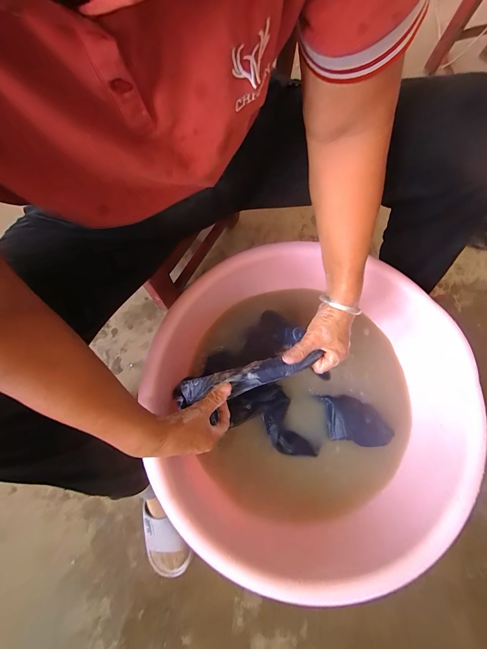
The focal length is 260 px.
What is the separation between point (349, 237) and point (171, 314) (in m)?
0.329

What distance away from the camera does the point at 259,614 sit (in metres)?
0.522

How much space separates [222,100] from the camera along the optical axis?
0.194 m

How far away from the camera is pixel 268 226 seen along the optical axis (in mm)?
772

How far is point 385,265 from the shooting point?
1.650 ft

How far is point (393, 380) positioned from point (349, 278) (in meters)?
0.327

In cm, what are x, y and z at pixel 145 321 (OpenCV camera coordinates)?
(-26.1, -0.8, 69.5)

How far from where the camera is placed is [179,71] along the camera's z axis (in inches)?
6.79

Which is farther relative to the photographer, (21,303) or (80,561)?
(80,561)

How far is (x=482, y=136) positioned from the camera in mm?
300

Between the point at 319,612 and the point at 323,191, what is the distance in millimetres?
785

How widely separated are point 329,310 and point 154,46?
32.0cm

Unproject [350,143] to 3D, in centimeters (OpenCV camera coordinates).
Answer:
(11.3, -19.1, 27.5)

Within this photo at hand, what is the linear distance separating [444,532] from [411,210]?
48.8 centimetres

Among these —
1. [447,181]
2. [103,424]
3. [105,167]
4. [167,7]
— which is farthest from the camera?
[447,181]

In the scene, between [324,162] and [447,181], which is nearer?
[324,162]

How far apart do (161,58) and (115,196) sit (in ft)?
0.378

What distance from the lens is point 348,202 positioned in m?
0.304

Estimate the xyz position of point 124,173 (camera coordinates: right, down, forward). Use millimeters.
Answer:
(-100, -127, 217)

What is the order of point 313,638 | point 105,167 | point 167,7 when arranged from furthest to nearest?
point 313,638 → point 105,167 → point 167,7

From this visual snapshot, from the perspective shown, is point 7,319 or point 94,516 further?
point 94,516

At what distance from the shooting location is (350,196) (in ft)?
0.985

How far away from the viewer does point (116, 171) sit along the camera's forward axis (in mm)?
212
